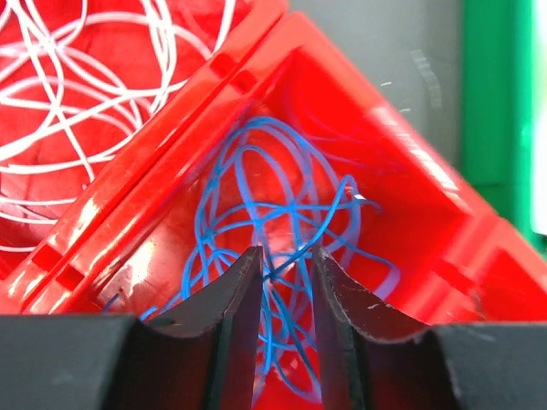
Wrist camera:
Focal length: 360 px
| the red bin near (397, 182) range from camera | 16.5 centimeters |
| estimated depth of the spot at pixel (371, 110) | 13.7 centimeters |
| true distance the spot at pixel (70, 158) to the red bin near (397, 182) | 16.6 centimeters |
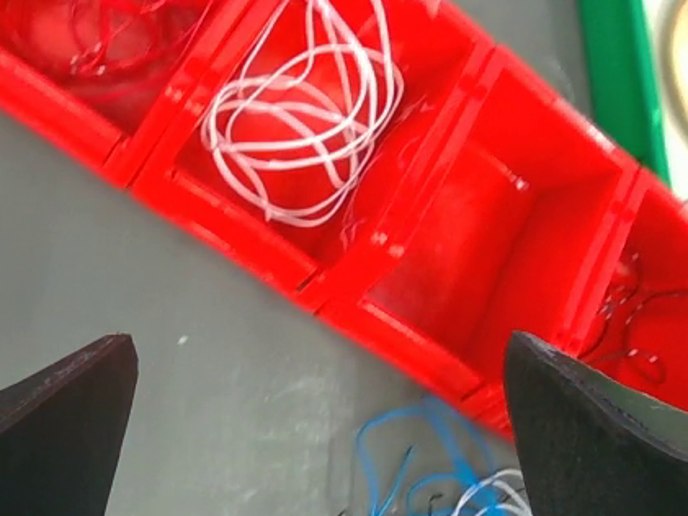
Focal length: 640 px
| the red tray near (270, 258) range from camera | 34.0 centimeters |
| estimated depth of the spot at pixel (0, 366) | 31.8 centimeters |
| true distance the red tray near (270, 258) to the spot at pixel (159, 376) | 9.2 centimeters |
